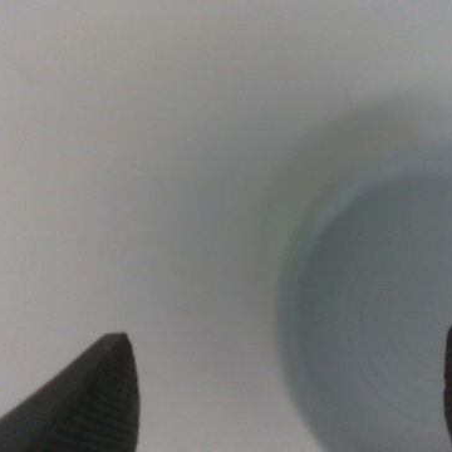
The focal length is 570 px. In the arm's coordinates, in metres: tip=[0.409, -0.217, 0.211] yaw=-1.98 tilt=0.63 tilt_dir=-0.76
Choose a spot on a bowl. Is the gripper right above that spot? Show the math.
Bowl: at (447, 276)
Where the gripper would land: (208, 358)
Offset right in the image ~ 0.136 m
Offset up in the image ~ 0.039 m
Image right, in the arm's axes = (cos(yaw), sin(yaw)) = (cos(-1.98), sin(-1.98)) = (-0.398, -0.917)
Image up, in the arm's axes = (-sin(yaw), cos(yaw)) = (0.917, -0.398)
Move = offset right * image right + offset up * image up = 0.136 * (-0.398, -0.917) + 0.039 * (0.917, -0.398) = (-0.018, -0.140) m
Goal = tip + move = (0.409, -0.217) + (-0.018, -0.140) = (0.391, -0.357) m
Length of the move = sqrt((-0.018)**2 + (-0.140)**2) = 0.141 m
Lined up (within 0.02 m)? 0.141 >= 0.02, so no
